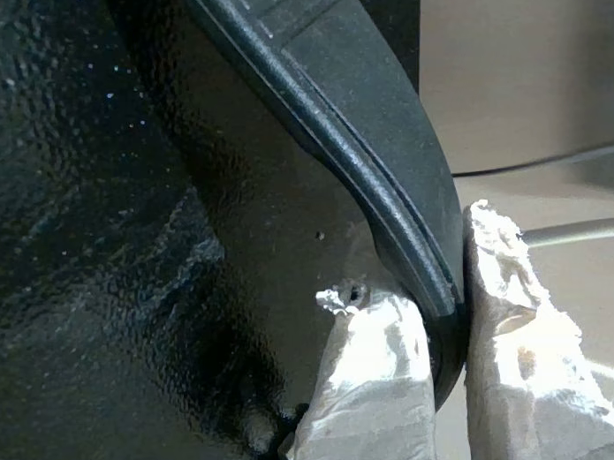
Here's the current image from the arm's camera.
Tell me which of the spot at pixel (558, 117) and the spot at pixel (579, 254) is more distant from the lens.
The spot at pixel (579, 254).
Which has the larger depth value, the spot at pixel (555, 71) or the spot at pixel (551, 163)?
The spot at pixel (551, 163) sits farther back.
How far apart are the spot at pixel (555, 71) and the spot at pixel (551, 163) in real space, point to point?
Estimated: 5.7 centimeters.
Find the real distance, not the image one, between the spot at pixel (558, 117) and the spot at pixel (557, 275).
About 14.4 centimeters apart.
